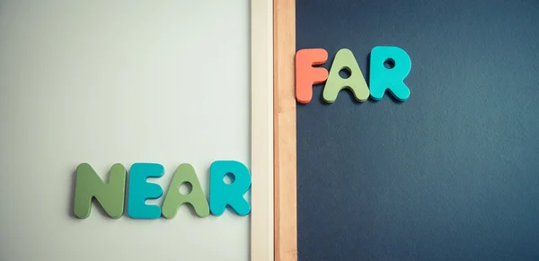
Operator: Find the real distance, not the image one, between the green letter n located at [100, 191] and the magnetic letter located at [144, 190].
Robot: 1.3 inches
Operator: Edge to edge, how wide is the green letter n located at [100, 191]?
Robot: 1.5 inches
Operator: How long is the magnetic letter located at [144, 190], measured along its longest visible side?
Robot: 1.6 inches
